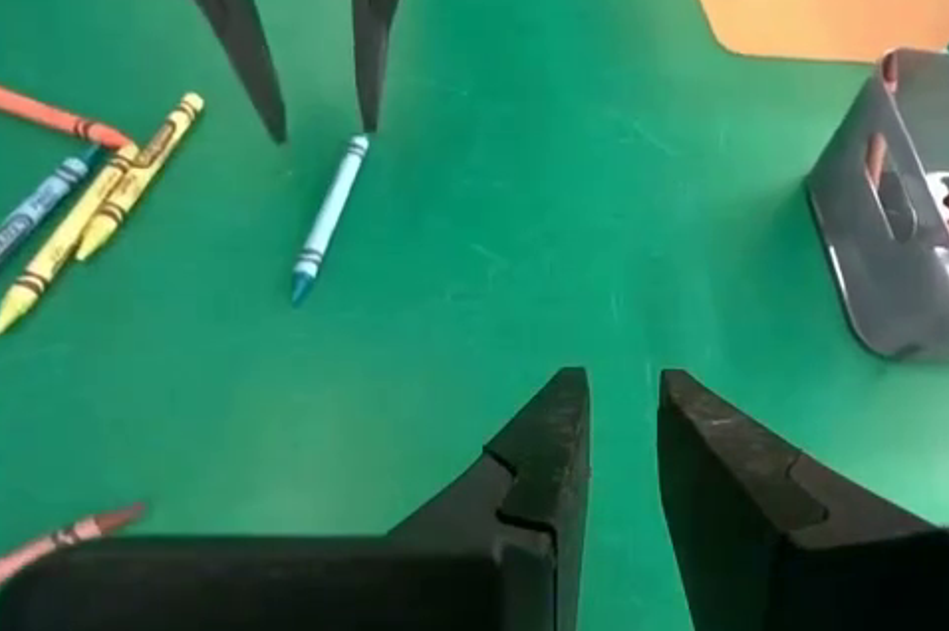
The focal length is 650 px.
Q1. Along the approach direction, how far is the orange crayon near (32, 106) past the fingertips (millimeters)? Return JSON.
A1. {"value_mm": 188}

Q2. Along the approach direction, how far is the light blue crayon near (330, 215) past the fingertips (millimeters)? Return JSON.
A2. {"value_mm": 179}

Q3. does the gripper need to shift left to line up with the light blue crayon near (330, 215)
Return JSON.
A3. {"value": true}

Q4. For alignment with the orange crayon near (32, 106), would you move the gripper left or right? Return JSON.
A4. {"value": "left"}

